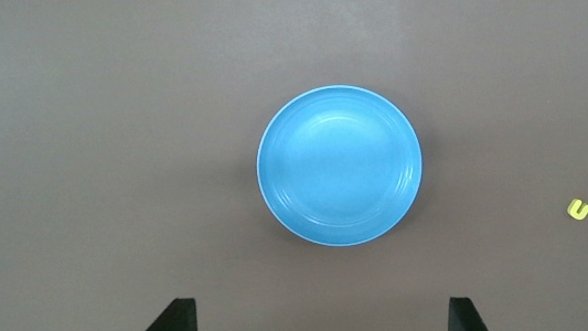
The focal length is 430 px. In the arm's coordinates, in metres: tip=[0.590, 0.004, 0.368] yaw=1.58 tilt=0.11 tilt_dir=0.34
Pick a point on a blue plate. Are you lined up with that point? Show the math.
Blue plate: pixel (339, 167)
Spot straight below the gripper: (331, 140)
Offset right in the image ≈ 0.008 m
Offset up in the image ≈ -0.032 m
Image right, in the arm's axes = (cos(yaw), sin(yaw)) = (cos(1.58), sin(1.58)) = (-0.009, 1.000)
Image up, in the arm's axes = (-sin(yaw), cos(yaw)) = (-1.000, -0.009)
Move = offset right · image right + offset up · image up = 0.008 · (-0.009, 1.000) + (-0.032) · (-1.000, -0.009) = (0.032, 0.008) m
New position = tip + move = (0.590, 0.004) + (0.032, 0.008) = (0.622, 0.012) m
Length of the move = √(0.032² + 0.008²) = 0.033 m
Lined up (within 0.02 m)? 0.033 ≥ 0.02, so no
